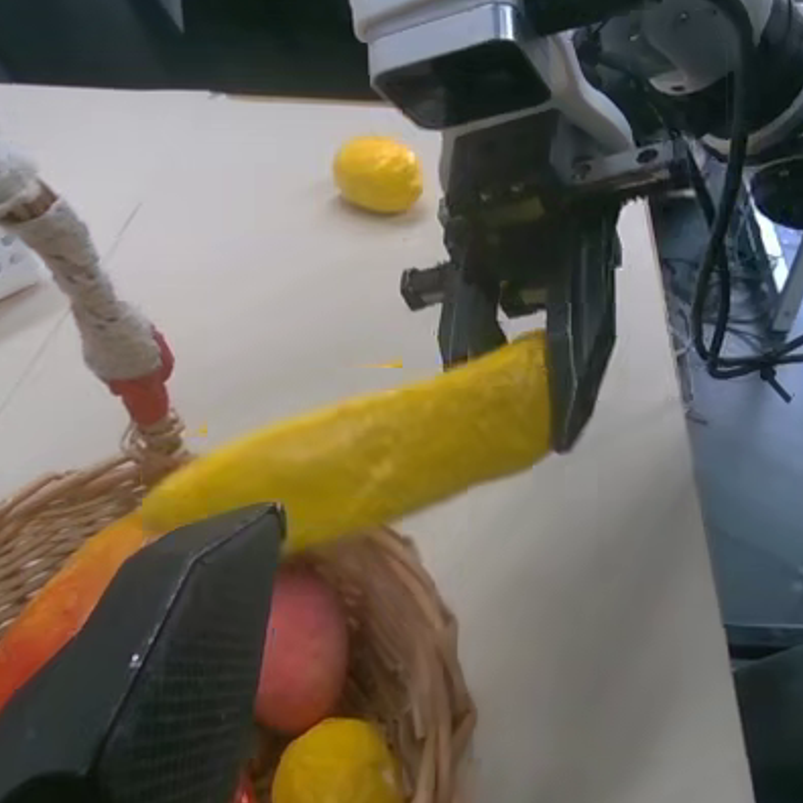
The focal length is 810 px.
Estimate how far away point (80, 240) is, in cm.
18.4
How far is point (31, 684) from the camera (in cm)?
6.2
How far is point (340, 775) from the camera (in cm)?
25.2
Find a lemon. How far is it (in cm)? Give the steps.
Location: (375, 169)
Endpoints: (334, 174), (419, 174)
Apparent size = 419 − 334 = 85 px
True size ≈ 6.3 cm
Distance = focal length × true size / apparent size = 810 × 6.3 / 85 = 60.0 cm
